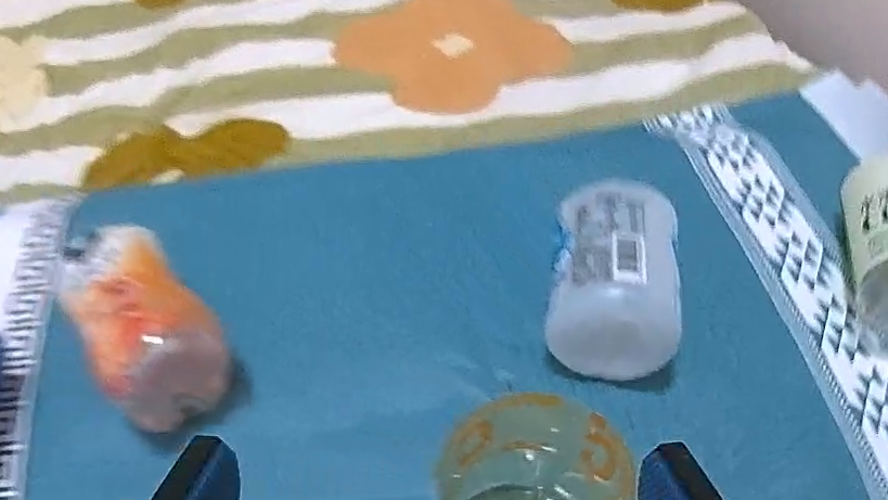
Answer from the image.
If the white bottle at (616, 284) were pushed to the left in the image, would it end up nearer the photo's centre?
Yes.
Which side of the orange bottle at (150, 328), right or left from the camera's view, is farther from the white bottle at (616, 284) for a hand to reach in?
Left.
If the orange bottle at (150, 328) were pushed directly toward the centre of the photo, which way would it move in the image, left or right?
Right.
